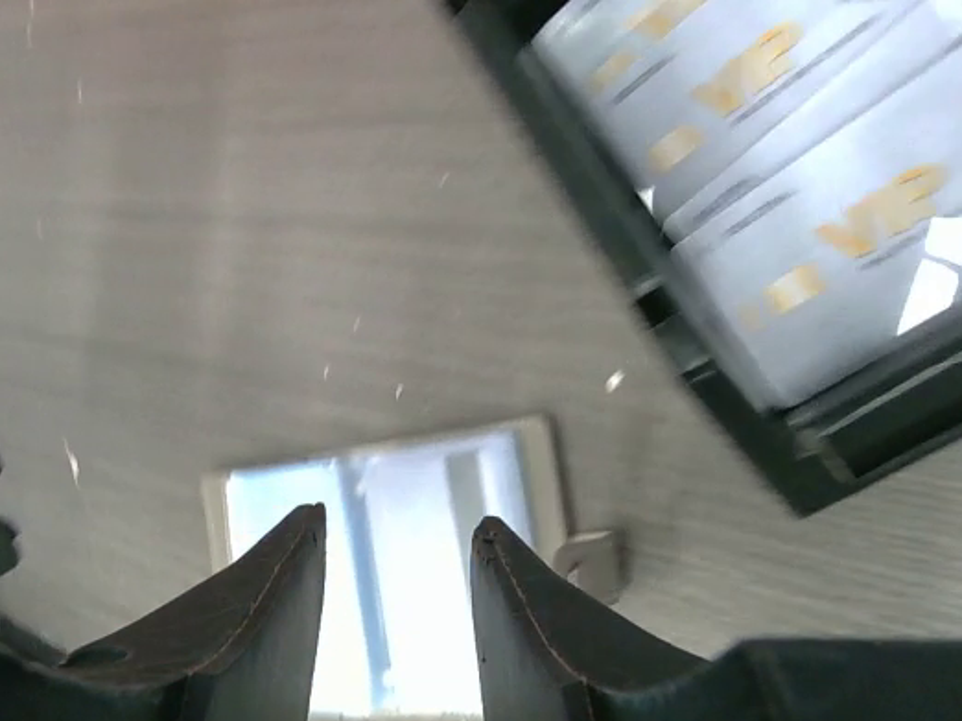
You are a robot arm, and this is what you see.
**Quick check: fingertips to the white credit card at column 861, row 240, along the approach axis, how far, in mm? No need to be exact.**
71 millimetres

**In this picture, the white credit card at column 861, row 240 is left of the gripper or right?**
Right

